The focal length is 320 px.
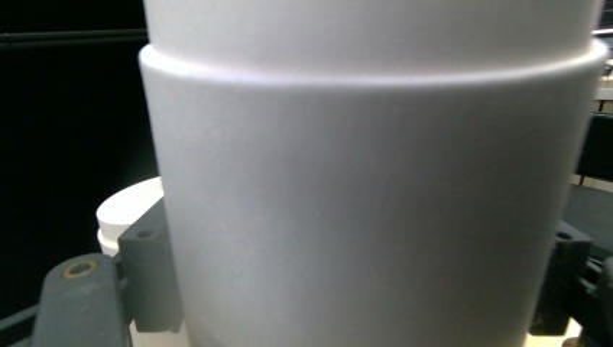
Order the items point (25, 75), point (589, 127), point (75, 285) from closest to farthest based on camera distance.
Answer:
1. point (75, 285)
2. point (589, 127)
3. point (25, 75)

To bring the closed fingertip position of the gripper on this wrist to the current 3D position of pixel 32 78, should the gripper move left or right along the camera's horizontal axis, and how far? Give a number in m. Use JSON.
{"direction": "left", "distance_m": 0.839}

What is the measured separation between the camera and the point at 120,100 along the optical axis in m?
1.147

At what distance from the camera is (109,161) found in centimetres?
116.1

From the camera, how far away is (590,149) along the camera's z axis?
0.710 metres

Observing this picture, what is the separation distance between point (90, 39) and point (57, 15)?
0.099m

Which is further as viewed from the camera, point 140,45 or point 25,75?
point 140,45

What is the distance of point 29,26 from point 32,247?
0.687 m

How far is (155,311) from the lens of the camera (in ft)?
0.238

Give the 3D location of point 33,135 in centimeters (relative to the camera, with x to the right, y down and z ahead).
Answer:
(-85.5, -11.9, 98.0)

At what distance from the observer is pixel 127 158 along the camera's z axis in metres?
1.209

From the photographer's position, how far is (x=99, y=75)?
107.9 cm

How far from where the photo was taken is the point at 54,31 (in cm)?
95.9

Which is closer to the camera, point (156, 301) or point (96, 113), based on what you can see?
point (156, 301)

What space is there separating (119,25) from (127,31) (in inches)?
1.17

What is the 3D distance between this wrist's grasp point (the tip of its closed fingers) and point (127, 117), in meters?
1.283

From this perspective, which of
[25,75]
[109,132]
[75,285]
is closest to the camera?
[75,285]

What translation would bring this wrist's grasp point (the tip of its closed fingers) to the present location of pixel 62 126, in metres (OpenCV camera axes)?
(-0.814, -0.161, 0.921)

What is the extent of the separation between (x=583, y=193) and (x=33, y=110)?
175.2 centimetres

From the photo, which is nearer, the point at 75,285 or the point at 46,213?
the point at 75,285

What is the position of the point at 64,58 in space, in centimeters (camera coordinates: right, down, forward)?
(-77.1, -36.6, 99.4)

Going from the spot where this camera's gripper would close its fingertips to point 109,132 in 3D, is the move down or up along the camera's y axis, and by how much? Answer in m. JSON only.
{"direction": "up", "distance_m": 0.156}

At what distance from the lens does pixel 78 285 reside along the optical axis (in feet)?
0.197

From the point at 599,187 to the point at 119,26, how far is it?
1803mm

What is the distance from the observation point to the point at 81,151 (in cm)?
108.6

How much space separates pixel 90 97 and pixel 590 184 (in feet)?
5.927

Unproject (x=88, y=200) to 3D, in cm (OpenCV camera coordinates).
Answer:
(-78.7, 9.8, 113.1)
